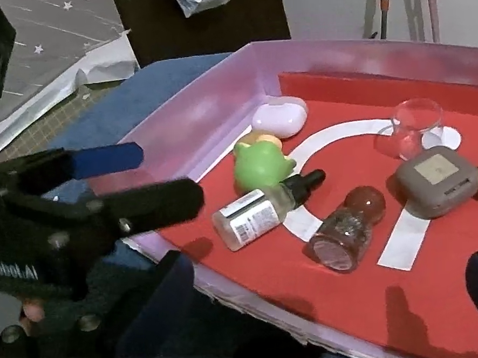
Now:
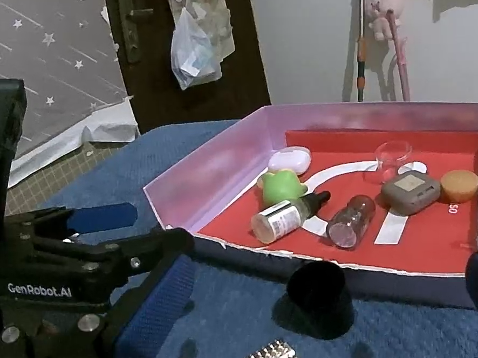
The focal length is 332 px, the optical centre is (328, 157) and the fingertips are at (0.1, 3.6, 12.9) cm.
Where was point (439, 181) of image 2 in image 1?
out of view
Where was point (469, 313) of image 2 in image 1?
out of view
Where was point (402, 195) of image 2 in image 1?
[424, 190]
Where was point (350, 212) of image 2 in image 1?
[345, 222]
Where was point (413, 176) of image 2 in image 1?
[442, 157]
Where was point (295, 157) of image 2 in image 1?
[287, 112]
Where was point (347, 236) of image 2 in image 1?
[338, 258]
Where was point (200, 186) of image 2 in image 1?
[175, 145]
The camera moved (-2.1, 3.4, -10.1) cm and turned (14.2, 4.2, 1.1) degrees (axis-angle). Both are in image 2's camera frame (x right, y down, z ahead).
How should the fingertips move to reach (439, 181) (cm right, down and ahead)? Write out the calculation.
In image 1: out of view, so can't triangulate
Estimated depth ≈ 30.3 cm
Right of the camera ≈ 10.6 cm
Down from the camera ≈ 2.3 cm
From the fingertips = (right, down, depth) - fingertips = (10.6, 2.3, 30.3) - (0.1, 3.6, 12.9) = (10.5, -1.3, 17.4) cm
Would closing now pinch that exact spot? no
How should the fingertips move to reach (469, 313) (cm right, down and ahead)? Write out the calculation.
In image 1: out of view, so can't triangulate
Estimated depth ≈ 18.7 cm
Right of the camera ≈ 9.3 cm
Down from the camera ≈ 10.3 cm
From the fingertips = (right, down, depth) - fingertips = (9.3, 10.3, 18.7) - (0.1, 3.6, 12.9) = (9.2, 6.7, 5.8) cm
Would closing now pinch that exact spot? no
